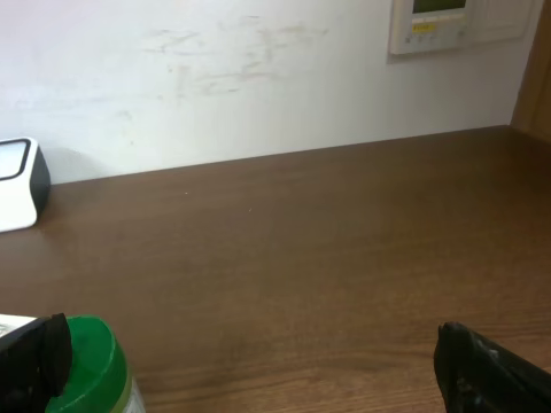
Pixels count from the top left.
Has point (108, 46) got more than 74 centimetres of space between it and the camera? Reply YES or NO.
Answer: NO
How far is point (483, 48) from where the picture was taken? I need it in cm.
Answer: 63.0 centimetres
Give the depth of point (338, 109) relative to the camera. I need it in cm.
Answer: 62.7 centimetres
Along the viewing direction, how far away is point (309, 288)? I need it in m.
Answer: 0.357 metres
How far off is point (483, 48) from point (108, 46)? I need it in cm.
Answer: 58.7 centimetres
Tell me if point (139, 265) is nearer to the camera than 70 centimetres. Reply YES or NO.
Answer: YES
